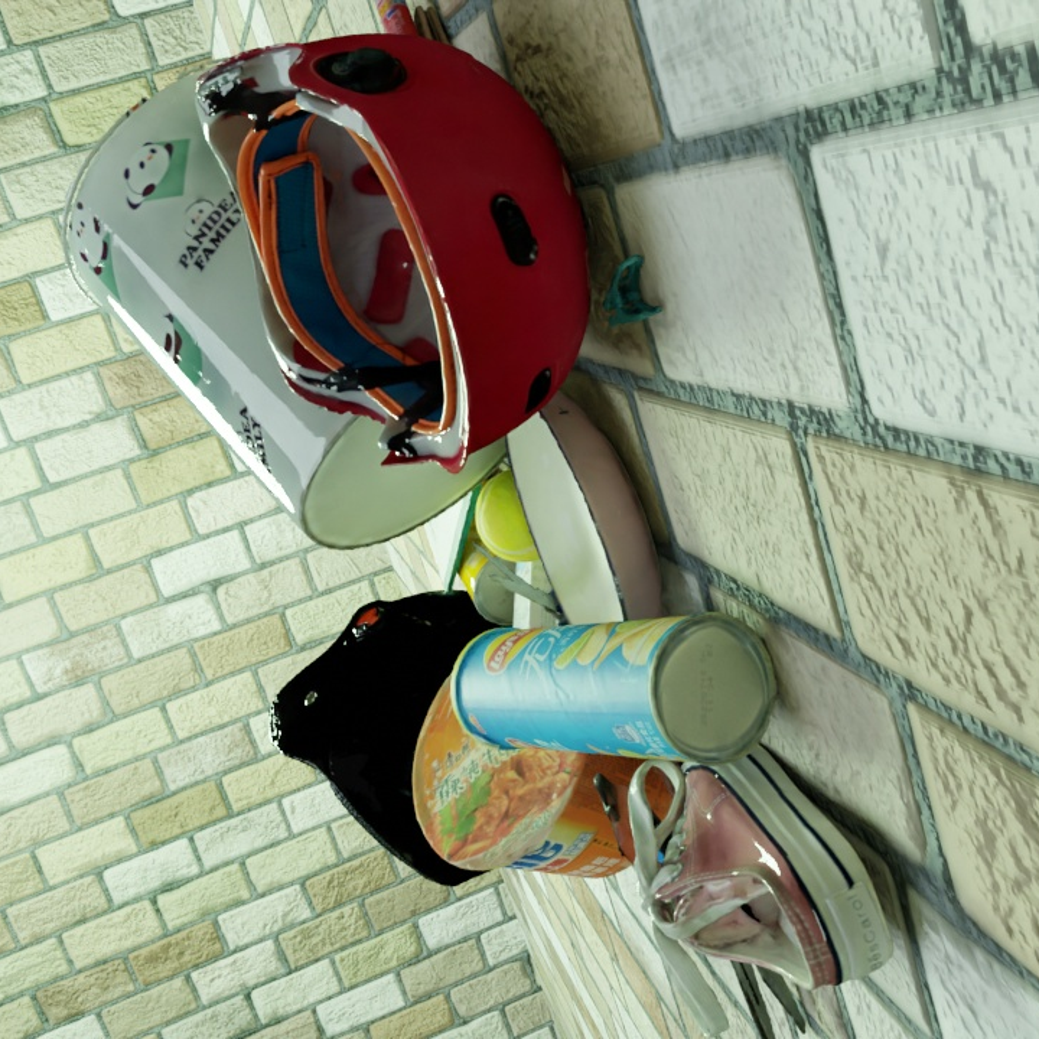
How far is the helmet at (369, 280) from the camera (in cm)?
64.6
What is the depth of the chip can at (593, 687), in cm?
68.2
